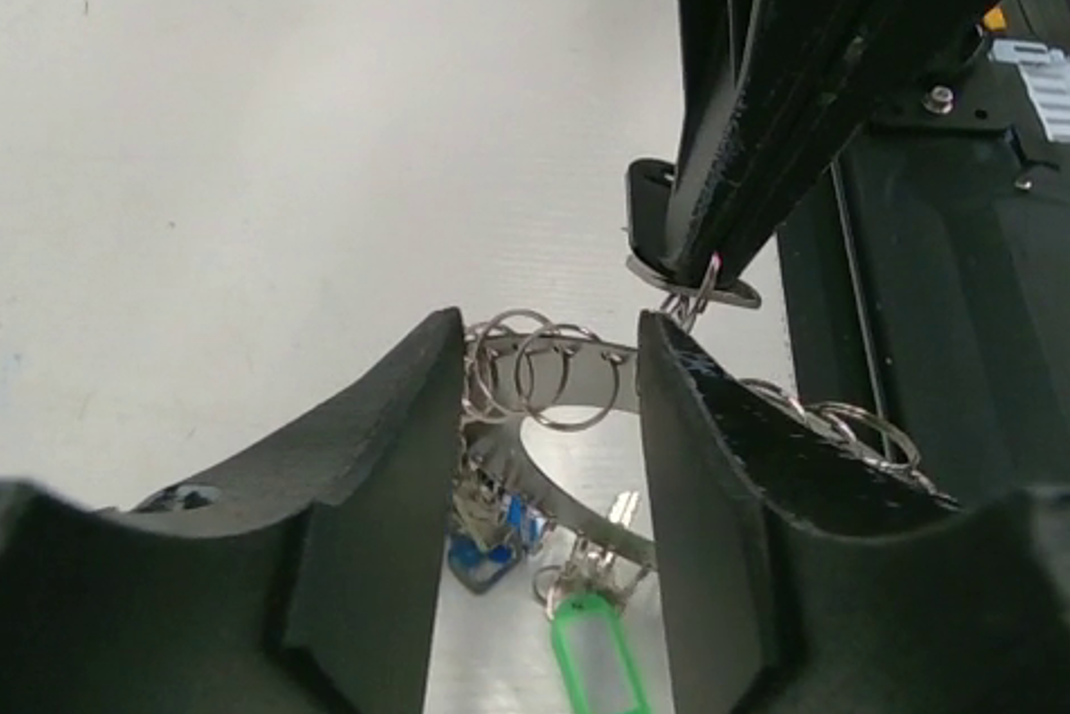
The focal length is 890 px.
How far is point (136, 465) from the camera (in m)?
0.312
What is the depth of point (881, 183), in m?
0.399
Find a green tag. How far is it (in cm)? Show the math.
Position in the image: (593, 656)
Edges: (565, 687), (634, 665)
Span in the image = sqrt((634 - 565)^2 + (687 - 665)^2) = 72 px
Actual span: about 2.3 cm
Distance from the camera = focal length * actual span / span in the image = 890 * 2.3 / 72 = 28.4 cm
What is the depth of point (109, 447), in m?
0.316
